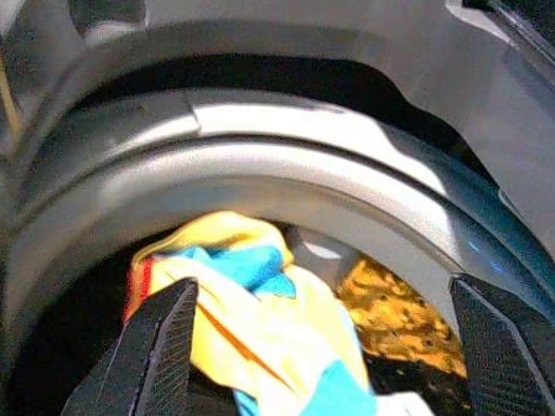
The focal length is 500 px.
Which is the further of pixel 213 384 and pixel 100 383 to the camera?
pixel 213 384

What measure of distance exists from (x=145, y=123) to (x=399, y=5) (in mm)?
181

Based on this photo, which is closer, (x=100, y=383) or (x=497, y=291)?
(x=100, y=383)

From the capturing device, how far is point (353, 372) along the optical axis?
38.4 centimetres

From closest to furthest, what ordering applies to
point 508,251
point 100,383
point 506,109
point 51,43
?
point 100,383
point 51,43
point 506,109
point 508,251

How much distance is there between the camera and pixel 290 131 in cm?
36.6

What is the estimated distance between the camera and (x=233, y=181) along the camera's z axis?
0.372m

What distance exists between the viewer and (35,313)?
1.144 feet

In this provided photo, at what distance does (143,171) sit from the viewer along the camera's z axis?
1.117 ft

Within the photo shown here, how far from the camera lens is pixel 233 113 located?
0.352 metres

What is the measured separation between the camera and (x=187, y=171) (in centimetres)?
35.5

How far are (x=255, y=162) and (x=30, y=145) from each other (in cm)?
16.8

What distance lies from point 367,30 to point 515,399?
297 millimetres

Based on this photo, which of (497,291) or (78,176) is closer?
(497,291)

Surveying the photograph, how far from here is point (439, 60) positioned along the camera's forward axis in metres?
0.321

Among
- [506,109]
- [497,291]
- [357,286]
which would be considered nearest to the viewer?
[497,291]

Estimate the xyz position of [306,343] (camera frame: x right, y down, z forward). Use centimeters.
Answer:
(2.0, 9.6, 35.0)

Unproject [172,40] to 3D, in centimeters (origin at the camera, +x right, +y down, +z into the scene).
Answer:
(-6.2, -9.9, 29.8)

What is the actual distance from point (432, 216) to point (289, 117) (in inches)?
5.06

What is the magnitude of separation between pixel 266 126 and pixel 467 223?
0.161 m

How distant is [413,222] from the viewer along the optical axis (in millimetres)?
376

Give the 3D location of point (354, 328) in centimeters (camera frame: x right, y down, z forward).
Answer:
(7.0, 11.0, 45.1)

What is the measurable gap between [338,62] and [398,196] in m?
0.107
